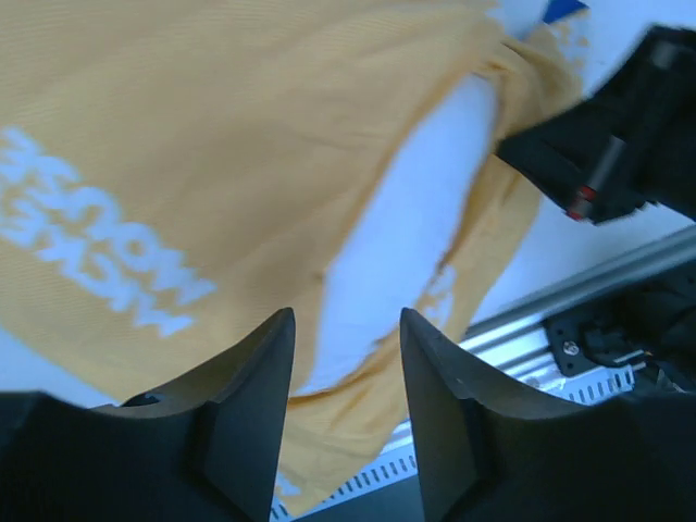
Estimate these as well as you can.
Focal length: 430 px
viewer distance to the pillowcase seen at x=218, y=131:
23.4 cm
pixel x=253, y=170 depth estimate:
24.6 cm
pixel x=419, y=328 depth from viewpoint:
12.2 cm
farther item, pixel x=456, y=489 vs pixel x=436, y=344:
pixel x=436, y=344
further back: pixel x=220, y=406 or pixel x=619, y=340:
pixel x=619, y=340
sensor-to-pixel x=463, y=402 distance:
7.1 cm
